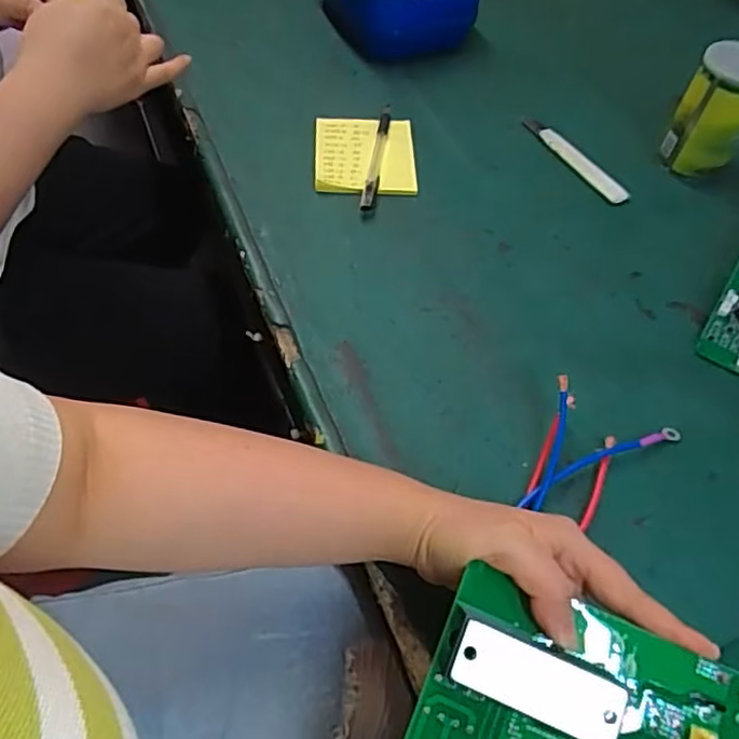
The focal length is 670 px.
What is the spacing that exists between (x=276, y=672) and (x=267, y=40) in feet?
2.23

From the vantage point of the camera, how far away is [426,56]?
76.2 cm

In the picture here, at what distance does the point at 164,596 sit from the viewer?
49.5cm

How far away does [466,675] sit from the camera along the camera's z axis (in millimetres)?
330

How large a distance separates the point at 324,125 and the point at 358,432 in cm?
34.2

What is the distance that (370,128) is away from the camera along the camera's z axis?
655 mm

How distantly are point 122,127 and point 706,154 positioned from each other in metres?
1.10

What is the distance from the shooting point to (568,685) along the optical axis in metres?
0.33

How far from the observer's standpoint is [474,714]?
0.35 meters

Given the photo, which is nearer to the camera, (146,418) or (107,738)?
(107,738)

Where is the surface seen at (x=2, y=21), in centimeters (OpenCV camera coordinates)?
(-32.7, -31.0, 54.3)

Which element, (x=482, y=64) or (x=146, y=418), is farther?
(x=482, y=64)

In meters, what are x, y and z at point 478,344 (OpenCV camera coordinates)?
(0.084, -0.022, 0.530)

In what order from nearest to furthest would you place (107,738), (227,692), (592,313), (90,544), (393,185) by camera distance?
(107,738) < (90,544) < (227,692) < (592,313) < (393,185)

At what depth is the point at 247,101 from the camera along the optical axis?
2.246 feet

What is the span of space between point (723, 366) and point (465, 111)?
0.37m

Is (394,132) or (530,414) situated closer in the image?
(530,414)

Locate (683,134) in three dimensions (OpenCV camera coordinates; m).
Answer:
(0.294, -0.224, 0.629)

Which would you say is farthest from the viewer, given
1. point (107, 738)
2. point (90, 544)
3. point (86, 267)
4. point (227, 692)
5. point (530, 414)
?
point (86, 267)

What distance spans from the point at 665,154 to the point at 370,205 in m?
0.30

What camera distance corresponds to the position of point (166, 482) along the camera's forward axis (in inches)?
13.92

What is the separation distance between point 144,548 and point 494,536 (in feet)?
0.60

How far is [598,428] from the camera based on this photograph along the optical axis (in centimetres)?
49.1
